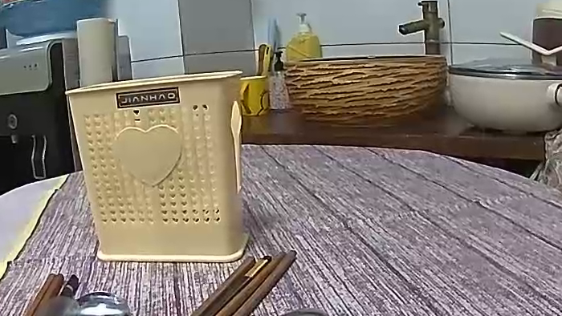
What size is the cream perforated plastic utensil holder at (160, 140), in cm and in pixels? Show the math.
True size ≈ 15.5 cm
Edges: (153, 78), (167, 260)
Size in pixels = √((167 − 153)² + (260 − 78)²) = 183 px
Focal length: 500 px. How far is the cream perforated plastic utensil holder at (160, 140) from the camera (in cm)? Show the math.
Depth = focal length × true size ÷ size in pixels = 500 × 15.5 ÷ 183 = 42.3 cm
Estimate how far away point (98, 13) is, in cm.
114.1
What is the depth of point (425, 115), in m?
1.021
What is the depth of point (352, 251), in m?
0.415
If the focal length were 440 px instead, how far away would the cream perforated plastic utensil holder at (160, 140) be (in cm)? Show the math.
Depth = focal length × true size ÷ size in pixels = 440 × 15.5 ÷ 183 = 37.3 cm
